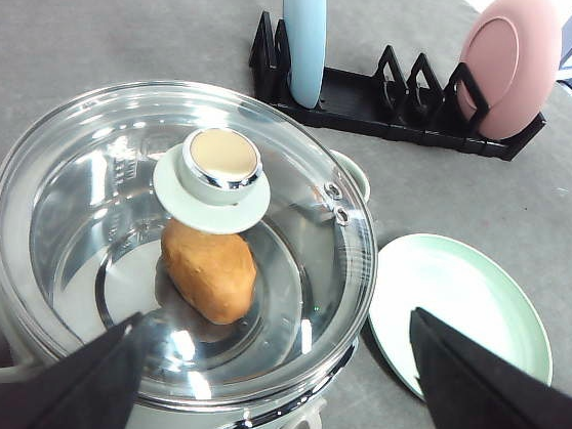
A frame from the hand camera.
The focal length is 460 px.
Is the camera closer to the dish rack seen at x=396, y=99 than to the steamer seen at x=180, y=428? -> no
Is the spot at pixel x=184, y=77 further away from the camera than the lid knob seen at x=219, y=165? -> yes
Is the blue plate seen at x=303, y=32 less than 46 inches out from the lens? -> yes
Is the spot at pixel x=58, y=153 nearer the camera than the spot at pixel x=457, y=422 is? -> no
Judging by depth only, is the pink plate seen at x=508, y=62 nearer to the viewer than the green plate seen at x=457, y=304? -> no
